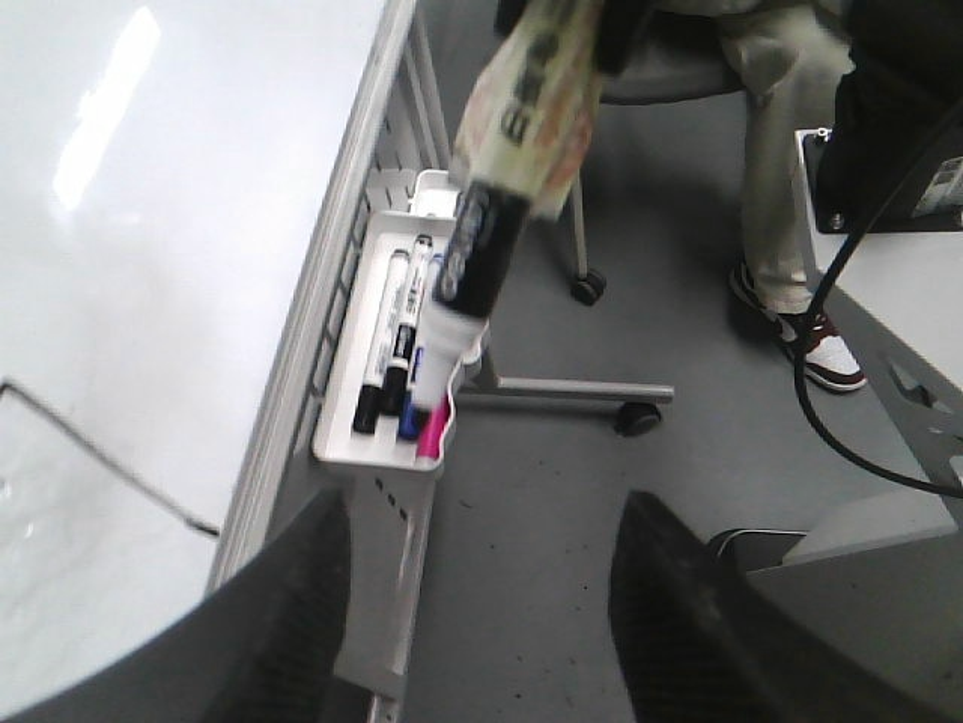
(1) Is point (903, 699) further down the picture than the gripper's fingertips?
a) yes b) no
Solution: a) yes
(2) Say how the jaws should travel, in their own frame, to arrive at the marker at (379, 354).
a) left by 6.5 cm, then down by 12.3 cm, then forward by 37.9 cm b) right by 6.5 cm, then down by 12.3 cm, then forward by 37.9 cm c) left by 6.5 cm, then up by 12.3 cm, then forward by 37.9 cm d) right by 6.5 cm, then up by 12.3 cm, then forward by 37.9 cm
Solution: a) left by 6.5 cm, then down by 12.3 cm, then forward by 37.9 cm
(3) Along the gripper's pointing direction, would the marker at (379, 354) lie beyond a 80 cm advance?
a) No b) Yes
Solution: a) No
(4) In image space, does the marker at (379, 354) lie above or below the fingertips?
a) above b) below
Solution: a) above
